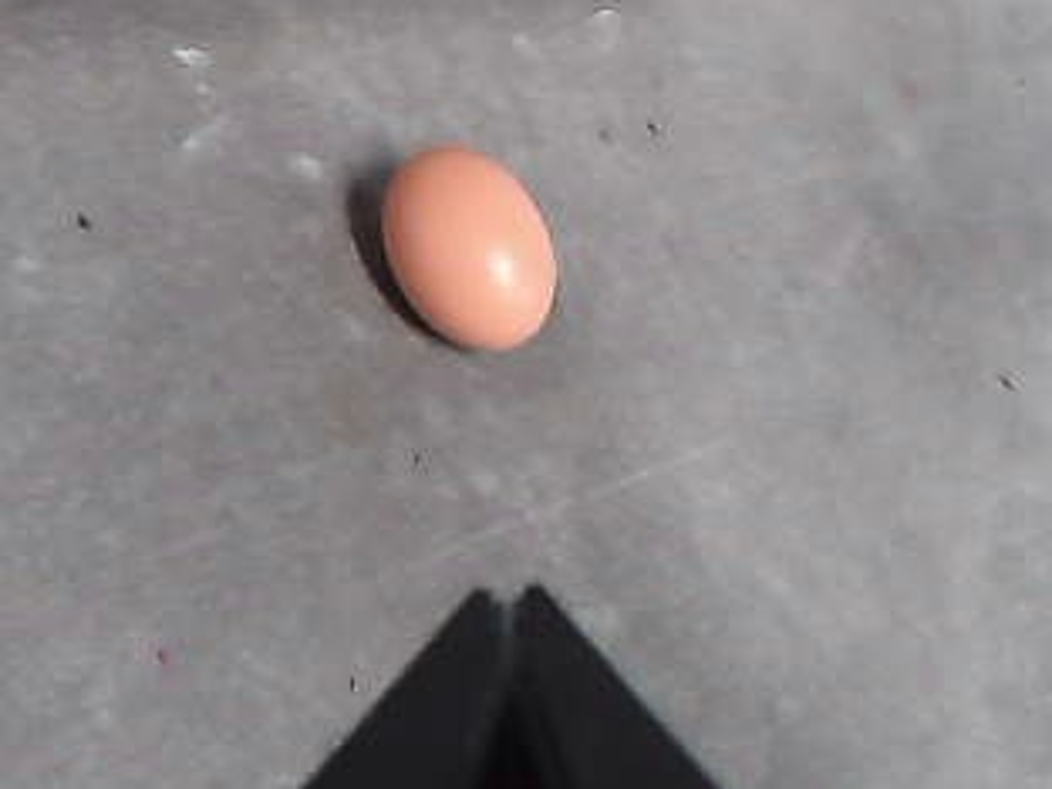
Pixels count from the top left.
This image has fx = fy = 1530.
Hey, how wide's the egg?
Options: 0.04 m | 0.09 m | 0.06 m | 0.03 m
-> 0.04 m
How far away does the egg sit from the point where this was shot?
Options: 0.76 m | 1.41 m | 0.22 m | 0.40 m
-> 0.40 m
